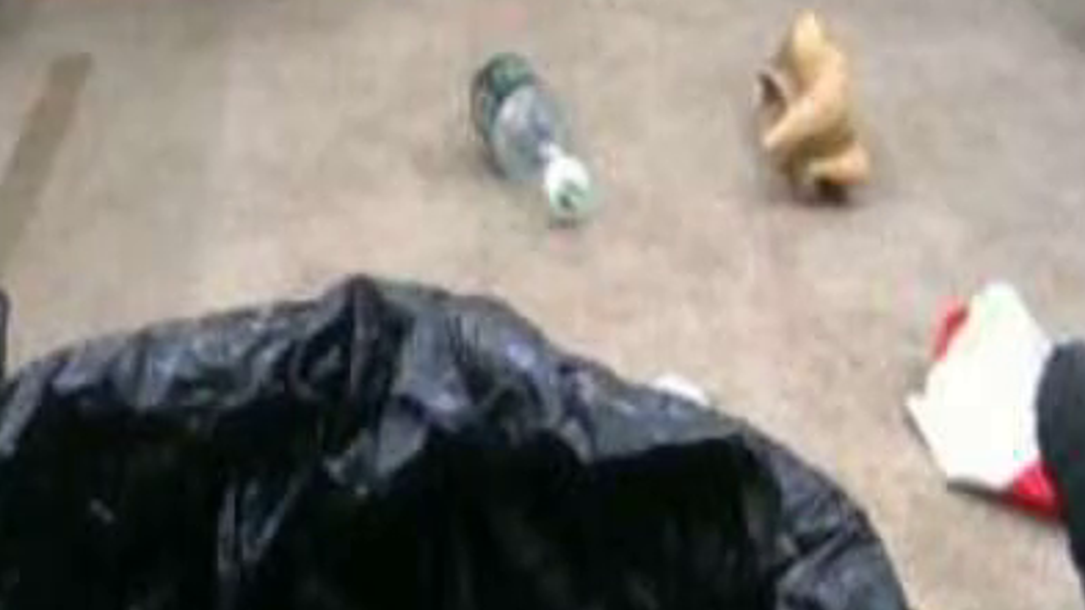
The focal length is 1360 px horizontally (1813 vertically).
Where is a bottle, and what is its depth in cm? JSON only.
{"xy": [514, 111], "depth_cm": 110.8}
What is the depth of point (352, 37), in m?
1.411
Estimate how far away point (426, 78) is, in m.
1.308
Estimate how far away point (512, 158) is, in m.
1.108
